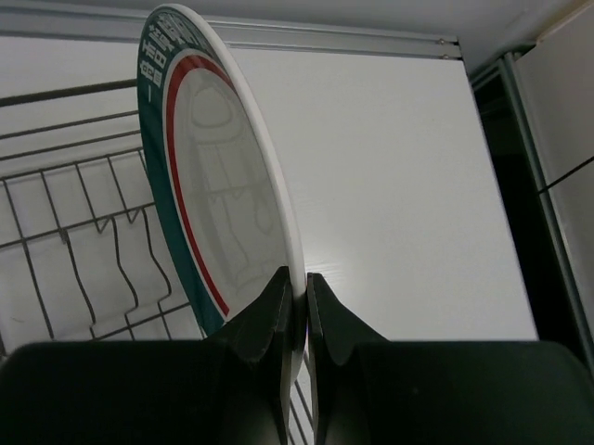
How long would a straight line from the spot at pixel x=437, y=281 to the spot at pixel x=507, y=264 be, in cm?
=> 13.6 cm
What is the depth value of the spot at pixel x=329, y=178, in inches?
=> 18.6 in
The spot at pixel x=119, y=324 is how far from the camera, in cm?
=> 35.8 cm
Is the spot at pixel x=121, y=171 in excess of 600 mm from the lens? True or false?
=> False
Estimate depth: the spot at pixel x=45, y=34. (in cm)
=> 38.9 cm
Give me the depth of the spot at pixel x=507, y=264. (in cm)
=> 54.8 cm
